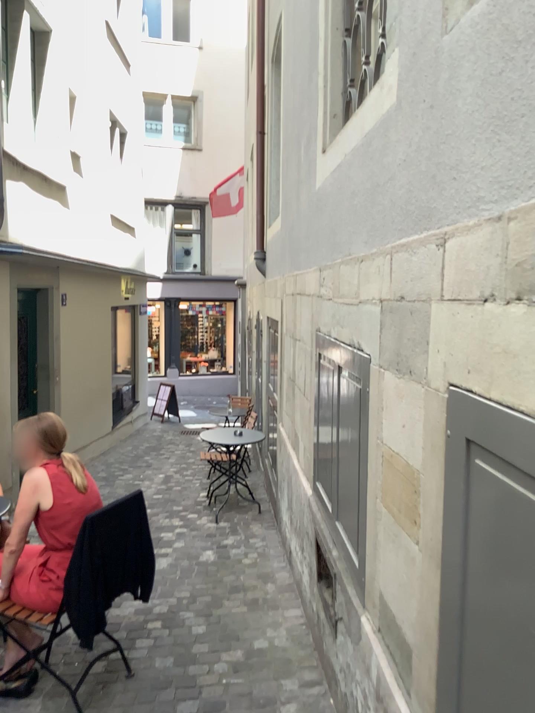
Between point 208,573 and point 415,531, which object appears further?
point 208,573

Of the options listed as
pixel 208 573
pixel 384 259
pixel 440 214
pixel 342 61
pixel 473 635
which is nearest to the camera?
pixel 473 635

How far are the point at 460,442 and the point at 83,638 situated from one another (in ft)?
6.24

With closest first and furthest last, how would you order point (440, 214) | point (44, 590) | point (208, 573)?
point (440, 214) → point (44, 590) → point (208, 573)

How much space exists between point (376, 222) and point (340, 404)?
0.83m

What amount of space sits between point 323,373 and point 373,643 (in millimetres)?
1291

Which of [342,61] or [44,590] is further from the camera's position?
[342,61]

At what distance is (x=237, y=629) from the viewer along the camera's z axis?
3.12 meters

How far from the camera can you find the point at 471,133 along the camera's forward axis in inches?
46.6

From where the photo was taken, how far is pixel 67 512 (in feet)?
8.13

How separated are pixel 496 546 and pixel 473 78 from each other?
89 cm

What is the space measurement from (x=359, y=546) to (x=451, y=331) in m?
1.07

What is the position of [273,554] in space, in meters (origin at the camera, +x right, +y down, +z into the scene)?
(0.03, 1.43, 4.23)

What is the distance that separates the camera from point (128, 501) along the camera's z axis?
8.55 ft

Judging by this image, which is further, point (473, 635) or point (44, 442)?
point (44, 442)

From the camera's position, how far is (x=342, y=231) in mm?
2434

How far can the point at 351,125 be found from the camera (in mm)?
2299

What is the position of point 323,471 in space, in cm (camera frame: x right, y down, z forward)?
(26, 55, 280)

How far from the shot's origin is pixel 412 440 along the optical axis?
1516 millimetres

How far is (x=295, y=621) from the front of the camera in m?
3.18

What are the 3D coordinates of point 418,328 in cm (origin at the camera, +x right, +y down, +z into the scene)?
(37, -6, 148)

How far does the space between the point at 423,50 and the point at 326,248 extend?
138 centimetres

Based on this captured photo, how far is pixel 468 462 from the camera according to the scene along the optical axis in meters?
1.17
